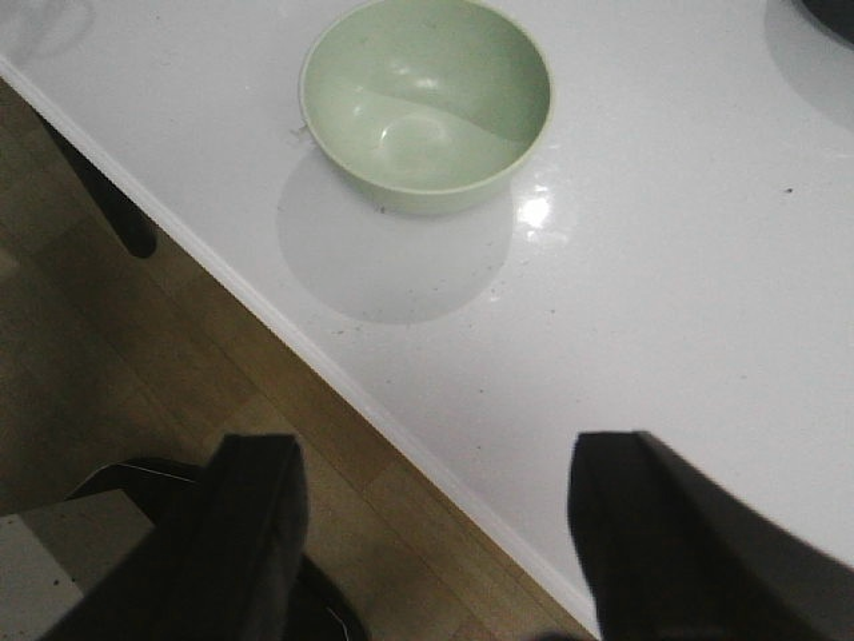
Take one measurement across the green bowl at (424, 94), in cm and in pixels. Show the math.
True size ~ 12.8 cm
Edges: (302, 106), (549, 106)
Size in pixels = 549 - 302 = 247 px
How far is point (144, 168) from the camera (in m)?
0.39
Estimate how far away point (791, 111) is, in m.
0.42
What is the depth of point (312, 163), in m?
0.40
